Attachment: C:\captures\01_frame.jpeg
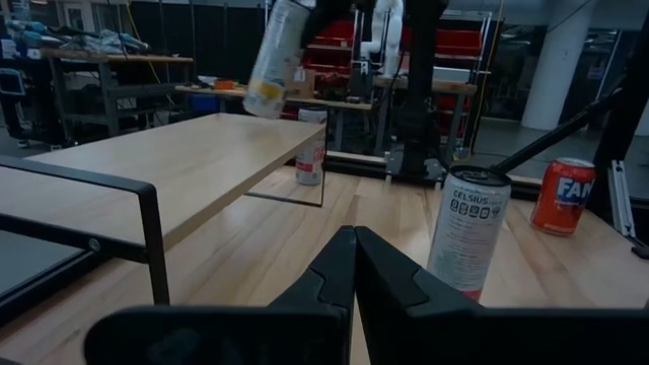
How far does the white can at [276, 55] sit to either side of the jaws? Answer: Left: 0.079 meters.
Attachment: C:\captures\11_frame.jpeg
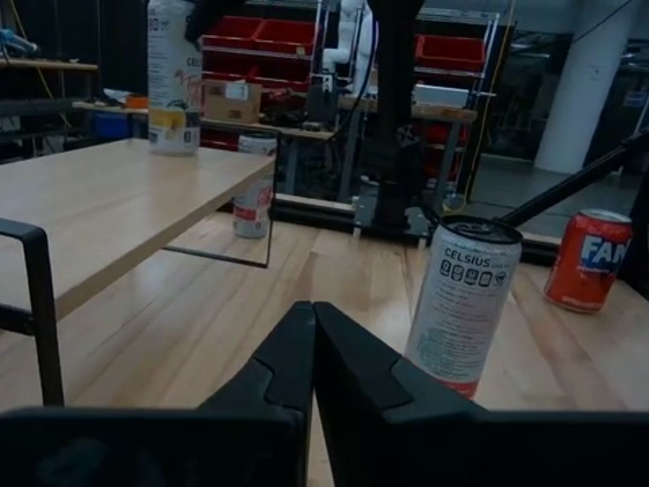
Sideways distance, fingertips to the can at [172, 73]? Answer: Left: 0.122 meters.
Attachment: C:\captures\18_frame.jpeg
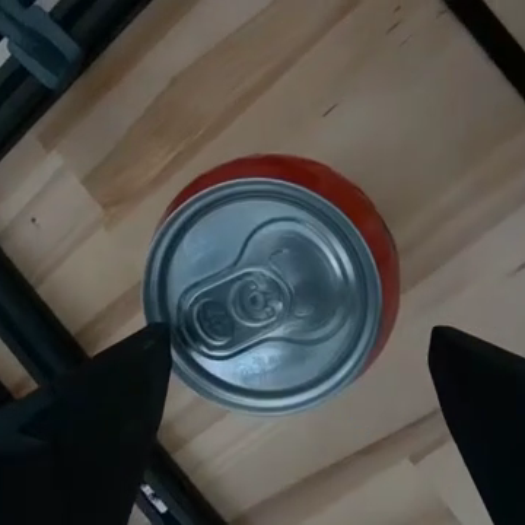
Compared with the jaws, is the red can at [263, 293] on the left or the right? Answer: Left.
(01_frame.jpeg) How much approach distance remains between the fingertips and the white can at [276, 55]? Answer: 0.371 meters.
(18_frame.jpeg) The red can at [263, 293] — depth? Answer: 0.100 meters.
